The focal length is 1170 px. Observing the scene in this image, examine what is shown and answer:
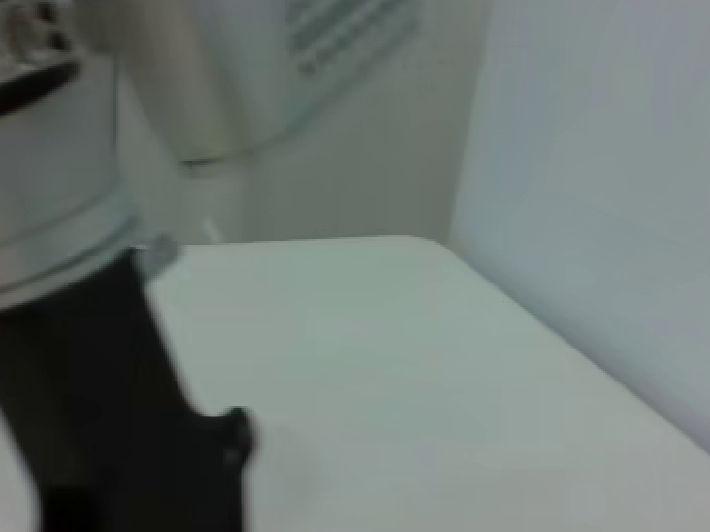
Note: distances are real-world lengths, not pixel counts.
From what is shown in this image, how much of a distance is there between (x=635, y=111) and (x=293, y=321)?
22.6 cm

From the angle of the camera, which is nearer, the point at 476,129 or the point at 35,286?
the point at 35,286

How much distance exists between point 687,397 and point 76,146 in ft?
1.465

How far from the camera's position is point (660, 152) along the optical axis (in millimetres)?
644

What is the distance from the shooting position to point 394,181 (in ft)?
3.812

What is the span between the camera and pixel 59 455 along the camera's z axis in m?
0.285

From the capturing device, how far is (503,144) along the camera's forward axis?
781 millimetres

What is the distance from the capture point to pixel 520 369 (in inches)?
26.15

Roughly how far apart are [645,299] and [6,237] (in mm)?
466

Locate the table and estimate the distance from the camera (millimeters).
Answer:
[511,484], 552 millimeters

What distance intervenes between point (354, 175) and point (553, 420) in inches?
25.69

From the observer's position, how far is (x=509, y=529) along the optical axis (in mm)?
517

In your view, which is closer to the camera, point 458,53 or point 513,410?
point 513,410

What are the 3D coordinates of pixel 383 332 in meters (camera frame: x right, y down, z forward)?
(0.017, 0.039, 0.687)

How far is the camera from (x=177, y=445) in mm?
302

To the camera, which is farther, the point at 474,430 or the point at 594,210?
the point at 594,210

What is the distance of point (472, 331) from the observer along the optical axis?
706mm

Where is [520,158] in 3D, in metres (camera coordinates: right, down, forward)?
(0.107, -0.070, 0.765)
